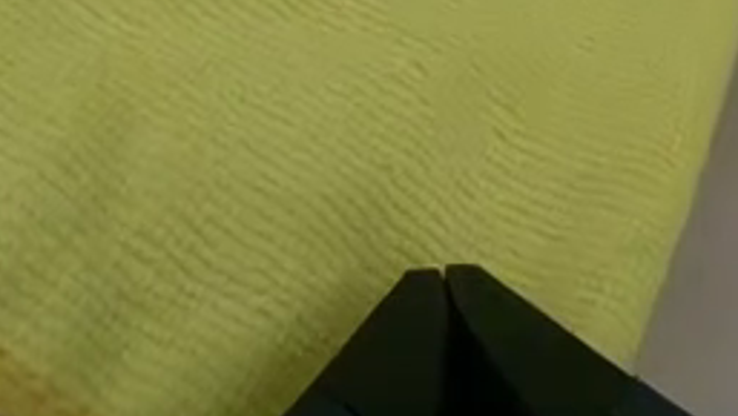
Looking at this photo, would you say the surface at (x=279, y=394) is nearer to the camera than the surface at (x=598, y=248)?
yes
Compute the norm of the vector from the surface at (x=598, y=248) to the surface at (x=558, y=27). [m] A rough figure will do. Answer in a sentence.
A straight line from the surface at (x=598, y=248) to the surface at (x=558, y=27) would be 0.04 m long.
Depth comparison between the surface at (x=558, y=27) and the surface at (x=64, y=150): which is farther? Answer in a sentence.
When the surface at (x=558, y=27) and the surface at (x=64, y=150) are compared by camera distance, the farther is the surface at (x=558, y=27).
depth from camera for the surface at (x=509, y=156)
[m] A rough figure will do. Answer in a sentence.
The distance from the camera to the surface at (x=509, y=156) comes out to 0.13 m.
